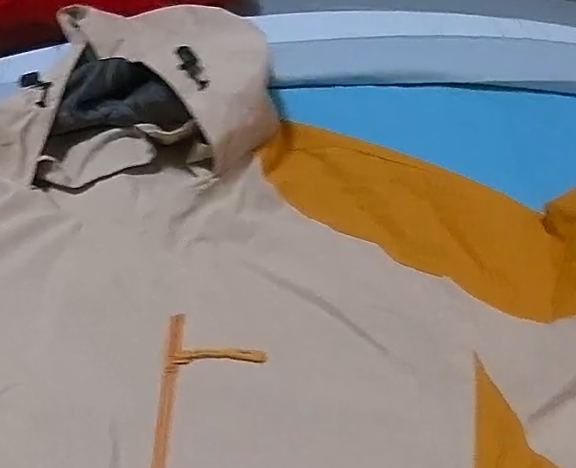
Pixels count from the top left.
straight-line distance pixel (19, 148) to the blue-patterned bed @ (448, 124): 36.6 cm
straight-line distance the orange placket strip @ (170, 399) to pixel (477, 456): 17.1 cm
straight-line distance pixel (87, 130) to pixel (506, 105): 39.8 cm
